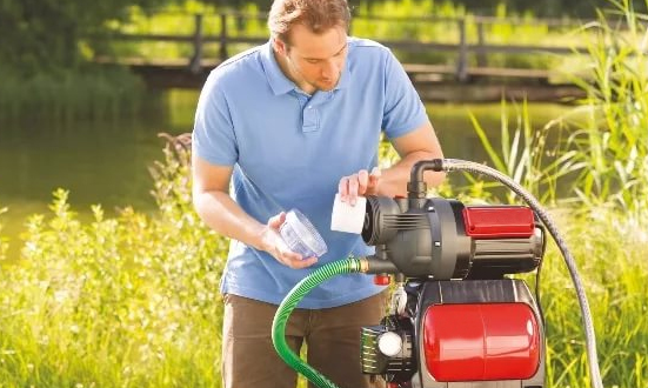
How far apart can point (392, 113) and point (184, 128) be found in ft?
57.5

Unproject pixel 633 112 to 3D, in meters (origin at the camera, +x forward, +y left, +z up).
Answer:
(6.99, -1.36, 0.36)

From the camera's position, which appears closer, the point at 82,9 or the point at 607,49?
the point at 607,49

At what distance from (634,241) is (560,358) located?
820mm

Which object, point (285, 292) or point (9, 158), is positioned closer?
point (285, 292)

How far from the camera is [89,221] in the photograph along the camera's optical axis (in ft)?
45.8

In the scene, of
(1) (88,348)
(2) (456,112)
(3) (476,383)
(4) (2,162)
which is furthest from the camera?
(2) (456,112)

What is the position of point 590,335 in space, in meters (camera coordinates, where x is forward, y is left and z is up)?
(3.33, -0.56, -0.30)

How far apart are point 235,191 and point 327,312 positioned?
1.20ft

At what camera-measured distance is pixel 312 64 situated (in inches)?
140

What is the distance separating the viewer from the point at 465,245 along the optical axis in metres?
3.34

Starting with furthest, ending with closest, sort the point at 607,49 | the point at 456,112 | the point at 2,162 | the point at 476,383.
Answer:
the point at 456,112, the point at 2,162, the point at 607,49, the point at 476,383

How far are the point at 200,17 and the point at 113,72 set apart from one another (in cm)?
201

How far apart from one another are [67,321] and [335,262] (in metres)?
2.79

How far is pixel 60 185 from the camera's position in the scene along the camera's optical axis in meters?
16.9

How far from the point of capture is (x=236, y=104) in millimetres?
3663

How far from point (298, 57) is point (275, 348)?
67 cm

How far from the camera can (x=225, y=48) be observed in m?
27.6

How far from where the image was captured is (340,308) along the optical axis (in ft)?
12.6

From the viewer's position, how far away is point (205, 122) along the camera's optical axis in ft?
12.1

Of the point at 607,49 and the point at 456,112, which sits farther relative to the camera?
the point at 456,112

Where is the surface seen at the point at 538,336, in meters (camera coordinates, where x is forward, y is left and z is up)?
(3.36, -0.45, -0.30)

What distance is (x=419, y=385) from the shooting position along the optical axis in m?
3.36
